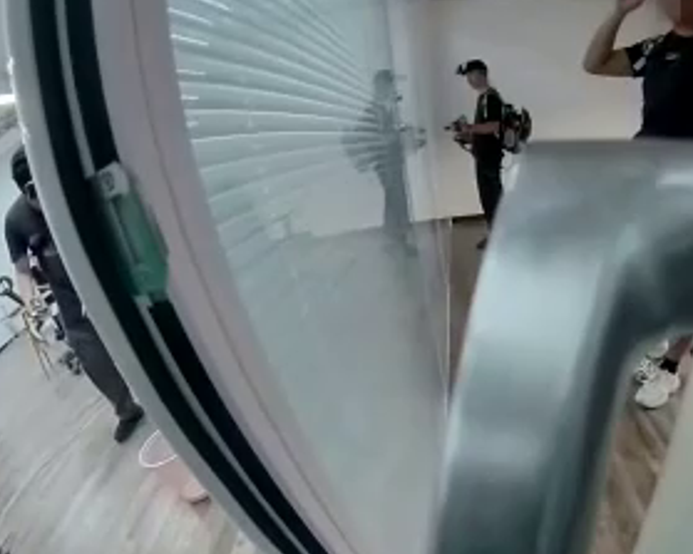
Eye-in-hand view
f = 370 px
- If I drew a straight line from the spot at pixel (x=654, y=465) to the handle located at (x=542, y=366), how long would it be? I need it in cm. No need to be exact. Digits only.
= 141
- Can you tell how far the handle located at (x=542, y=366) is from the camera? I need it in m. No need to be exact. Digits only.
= 0.05
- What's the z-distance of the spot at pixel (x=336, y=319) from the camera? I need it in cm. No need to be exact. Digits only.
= 61
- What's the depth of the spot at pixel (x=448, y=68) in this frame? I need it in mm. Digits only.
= 4080
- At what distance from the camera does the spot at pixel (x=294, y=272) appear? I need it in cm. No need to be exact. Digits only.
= 49
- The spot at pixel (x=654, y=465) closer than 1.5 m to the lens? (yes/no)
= Yes.
